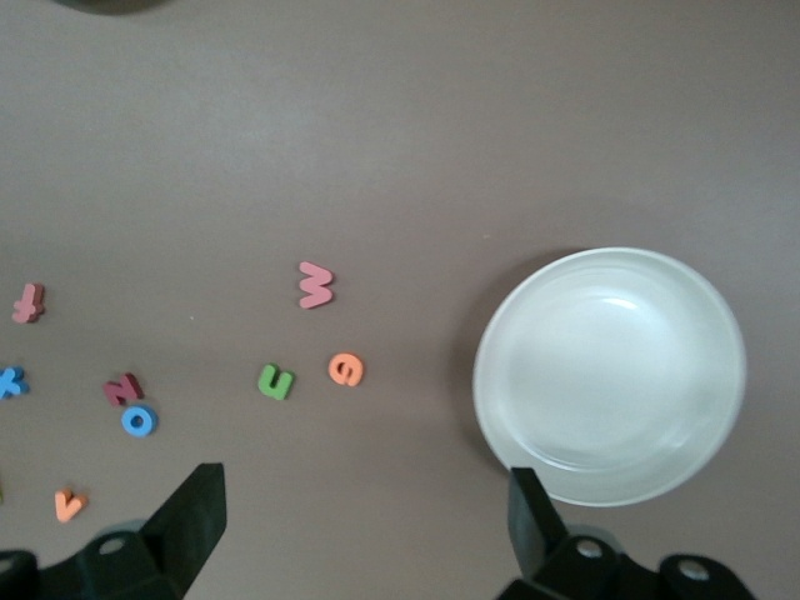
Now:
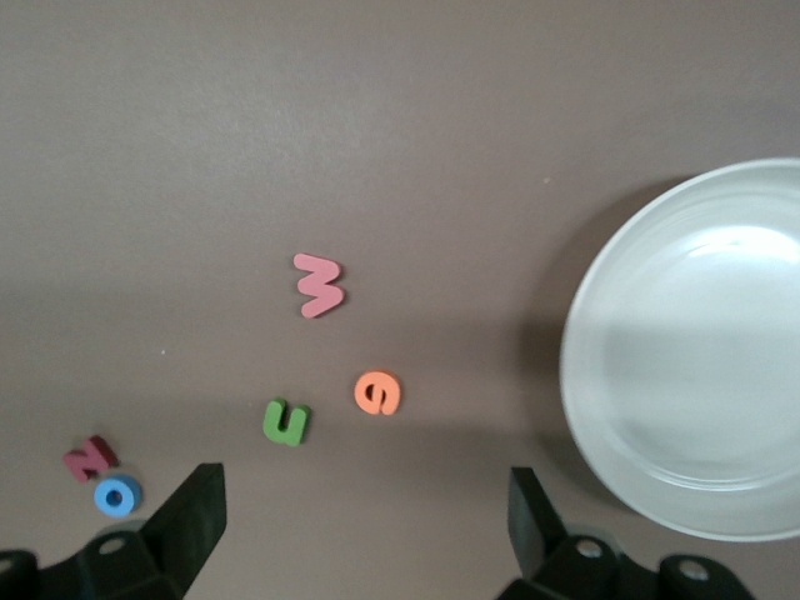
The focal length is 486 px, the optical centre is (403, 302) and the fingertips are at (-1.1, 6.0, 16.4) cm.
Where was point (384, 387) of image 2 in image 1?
[352, 365]
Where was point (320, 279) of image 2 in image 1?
[317, 282]
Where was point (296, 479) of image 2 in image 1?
[277, 425]
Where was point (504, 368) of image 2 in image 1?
[438, 364]
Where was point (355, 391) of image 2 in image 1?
[330, 366]
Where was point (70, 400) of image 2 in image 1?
[114, 343]
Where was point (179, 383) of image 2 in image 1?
[200, 342]
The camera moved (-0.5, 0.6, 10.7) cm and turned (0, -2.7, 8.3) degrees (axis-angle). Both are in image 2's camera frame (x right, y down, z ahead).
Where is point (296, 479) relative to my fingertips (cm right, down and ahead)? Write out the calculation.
Same point in image 1: (277, 425)
Lens distortion: small
With the camera's turn undone = (277, 425) rotated by (0, 2.7, -8.3) degrees = (320, 439)
Disparity in y = 439 - 479 = -40 px
Pixels from centre = 439 - 302 = 137 px
Depth = (focal length × move down - pixels from centre × move ahead) / disparity = (486 × 0.6 - 137 × 10.7) / (-40) = (291.6 - 1465.9) / (-40) = -1174.3 / (-40) = 29.4 cm
Right of the camera ≈ -6.5 cm
Down from the camera ≈ 10.9 cm
From the fingertips = (right, down, depth) - fingertips = (-6.5, 10.9, 29.4) - (-1.1, 6.0, 16.4) = (-5.4, 4.9, 13.0) cm
Between the fingers? no
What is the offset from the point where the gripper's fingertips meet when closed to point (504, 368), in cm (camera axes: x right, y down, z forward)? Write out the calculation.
Same point in image 1: (438, 364)
Lens distortion: small
With the camera's turn undone = (438, 364) rotated by (0, 2.7, -8.3) degrees = (470, 357)
Disparity in x = 470 - 504 = -34 px
Pixels from centre = 470 - 403 = 67 px
Depth = (focal length × move right - pixels from centre × move ahead) / disparity = (486 × (-0.5) - 67 × 10.7) / (-34) = (-243 - 716.9) / (-34) = -959.9 / (-34) = 28.2 cm
Right of the camera = (x - centre x) × depth / focal length = (504 - 403) × 28.2 / 486 = 5.9 cm
Down from the camera = (y - centre y) × depth / focal length = (368 - 302) × 28.2 / 486 = 3.8 cm
From the fingertips = (right, down, depth) - fingertips = (5.9, 3.8, 28.2) - (-1.1, 6.0, 16.4) = (7.0, -2.2, 11.8) cm
Between the fingers? no
